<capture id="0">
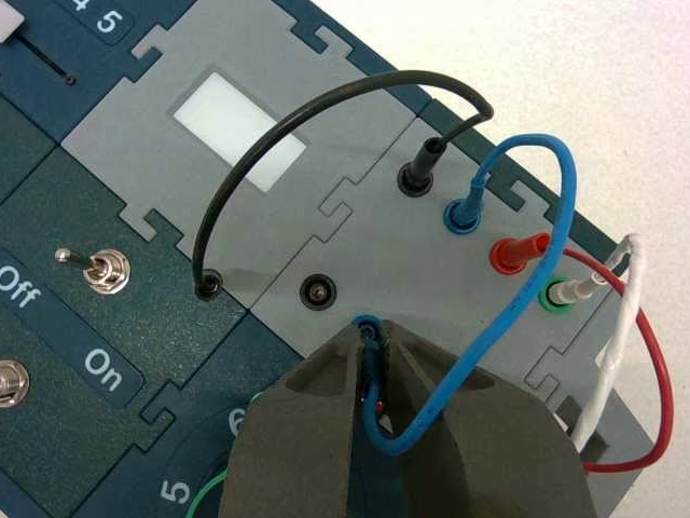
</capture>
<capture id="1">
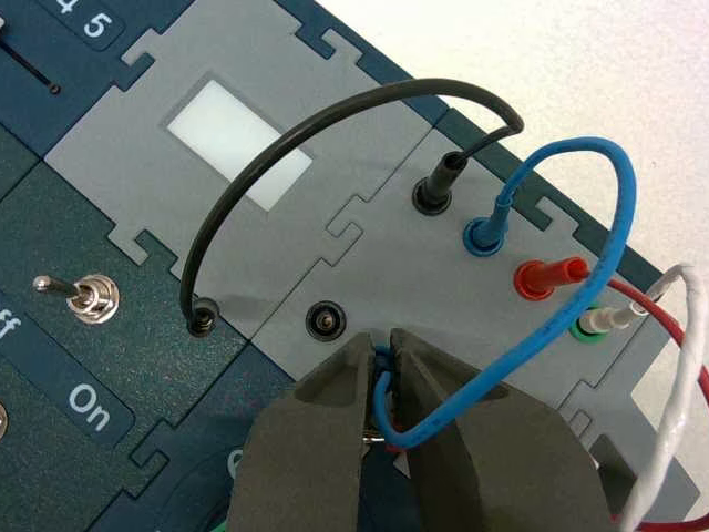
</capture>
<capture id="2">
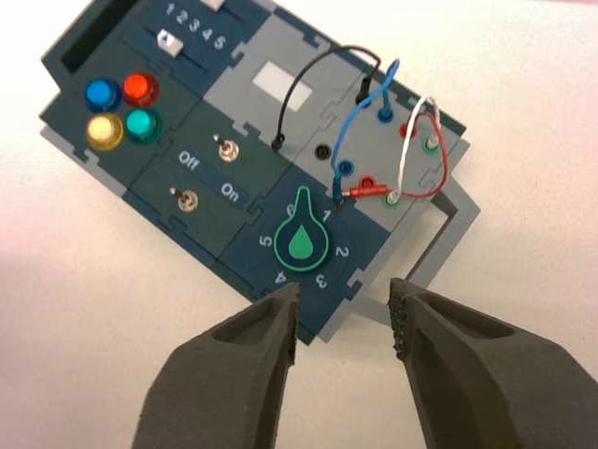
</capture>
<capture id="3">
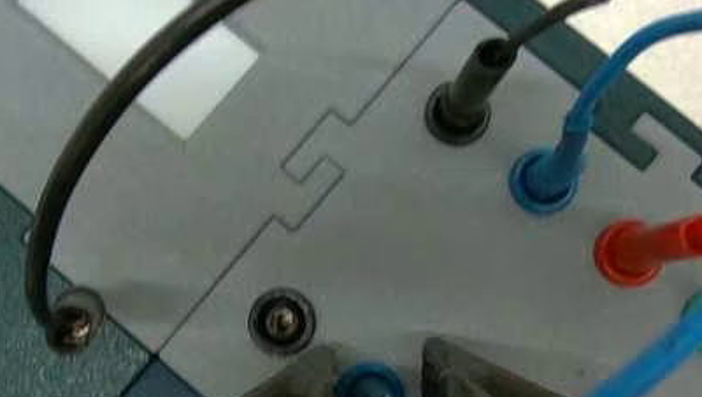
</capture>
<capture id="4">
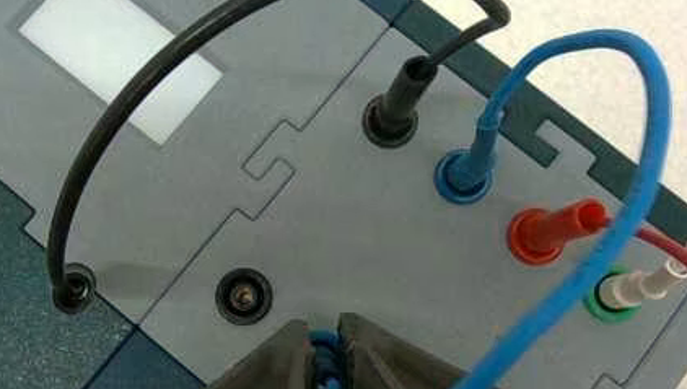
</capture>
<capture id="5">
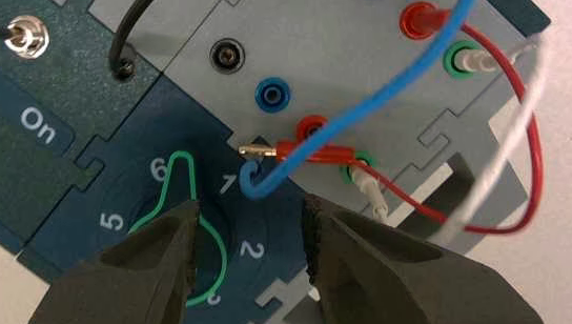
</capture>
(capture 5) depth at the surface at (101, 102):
0.169 m.
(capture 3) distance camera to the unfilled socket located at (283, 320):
0.149 m.
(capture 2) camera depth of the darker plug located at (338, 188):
0.297 m.
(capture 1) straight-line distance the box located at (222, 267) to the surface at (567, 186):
0.189 m.
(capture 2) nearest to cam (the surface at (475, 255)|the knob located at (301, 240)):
The knob located at (301, 240).
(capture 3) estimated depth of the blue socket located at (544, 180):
0.146 m.
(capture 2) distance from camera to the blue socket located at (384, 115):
0.319 m.
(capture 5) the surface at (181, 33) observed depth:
0.164 m.
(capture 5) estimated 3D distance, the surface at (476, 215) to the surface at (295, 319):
0.089 m.
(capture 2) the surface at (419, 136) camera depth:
0.320 m.
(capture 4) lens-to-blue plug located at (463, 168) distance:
0.163 m.
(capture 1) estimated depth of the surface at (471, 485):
0.073 m.
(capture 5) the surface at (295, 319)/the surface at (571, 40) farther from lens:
The surface at (571, 40).
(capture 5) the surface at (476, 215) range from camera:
0.197 m.
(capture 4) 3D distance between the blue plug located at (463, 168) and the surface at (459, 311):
0.034 m.
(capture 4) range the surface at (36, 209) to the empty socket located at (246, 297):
0.056 m.
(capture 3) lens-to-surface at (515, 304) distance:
0.151 m.
